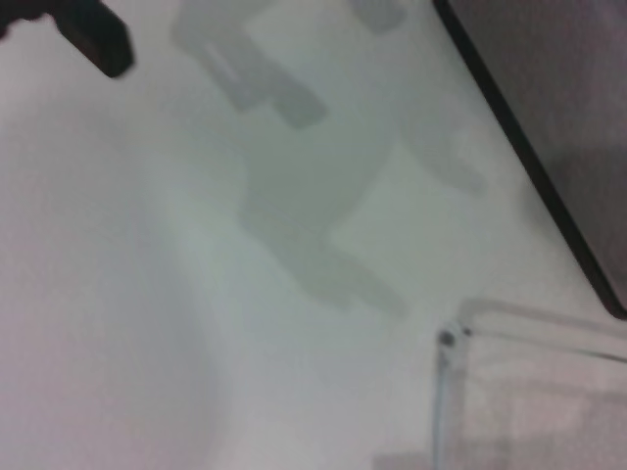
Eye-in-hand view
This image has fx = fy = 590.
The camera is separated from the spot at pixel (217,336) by 25.1 cm.
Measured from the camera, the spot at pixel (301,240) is 25.6 cm away.
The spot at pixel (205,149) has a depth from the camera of 26.9 cm.
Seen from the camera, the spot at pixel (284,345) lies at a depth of 24.7 cm.
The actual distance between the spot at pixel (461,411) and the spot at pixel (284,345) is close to 7.6 cm.
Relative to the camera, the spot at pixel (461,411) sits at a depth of 23.5 cm.
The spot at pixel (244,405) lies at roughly 24.4 cm from the camera.
